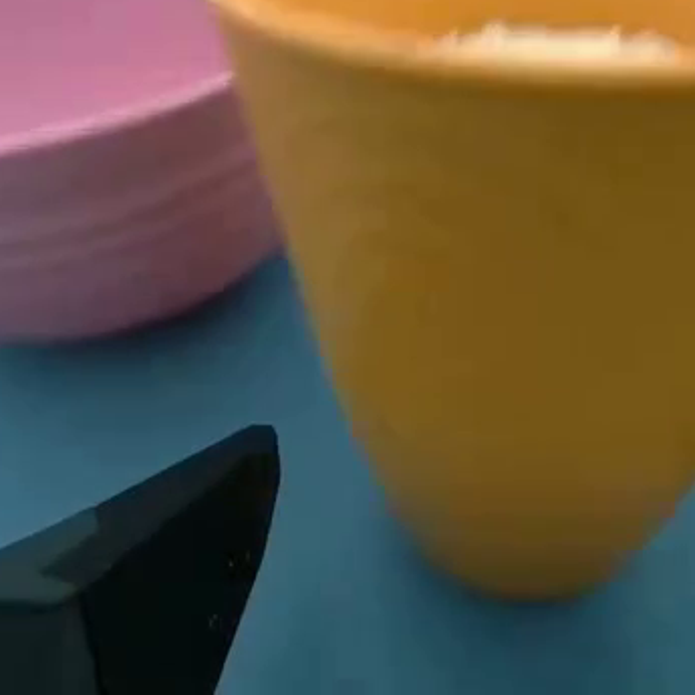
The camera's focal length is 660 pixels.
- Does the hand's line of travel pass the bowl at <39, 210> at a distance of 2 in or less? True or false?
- False
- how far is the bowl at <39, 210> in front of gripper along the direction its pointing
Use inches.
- 0.7 in ahead.
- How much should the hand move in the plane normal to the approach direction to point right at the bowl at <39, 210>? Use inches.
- It's 3.2 in left and 1.4 in up in the gripper's frame.
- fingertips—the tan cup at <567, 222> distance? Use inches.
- Roughly 2.5 in.
